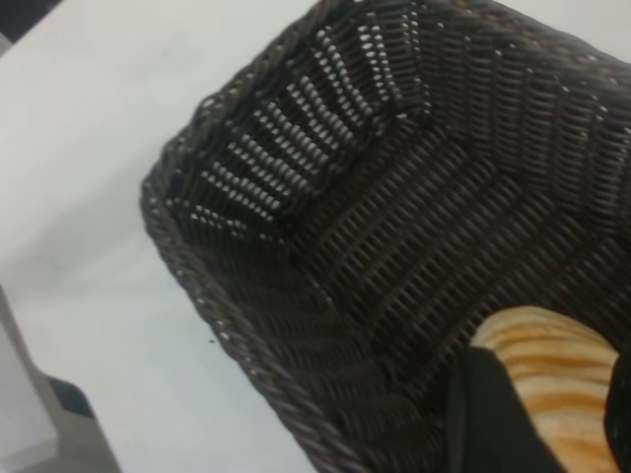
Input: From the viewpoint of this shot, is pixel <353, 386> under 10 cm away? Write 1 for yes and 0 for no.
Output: 0
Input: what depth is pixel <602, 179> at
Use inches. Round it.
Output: about 11 in
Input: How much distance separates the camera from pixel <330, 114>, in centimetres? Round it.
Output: about 38 cm
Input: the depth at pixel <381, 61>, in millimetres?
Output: about 374 mm
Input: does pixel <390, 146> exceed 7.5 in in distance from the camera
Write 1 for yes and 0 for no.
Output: 1
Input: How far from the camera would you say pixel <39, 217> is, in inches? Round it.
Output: about 21 in
